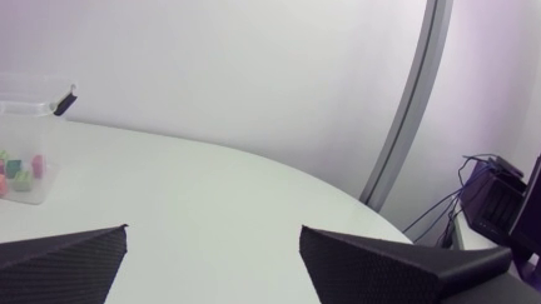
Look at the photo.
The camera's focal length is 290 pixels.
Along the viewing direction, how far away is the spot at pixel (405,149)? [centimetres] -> 66.7
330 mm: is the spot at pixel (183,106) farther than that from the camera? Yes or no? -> yes
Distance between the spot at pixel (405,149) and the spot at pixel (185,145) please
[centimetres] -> 56.5
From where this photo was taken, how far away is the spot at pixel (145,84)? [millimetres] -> 684
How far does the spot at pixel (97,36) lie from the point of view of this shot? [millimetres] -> 591
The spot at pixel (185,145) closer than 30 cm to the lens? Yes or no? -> no
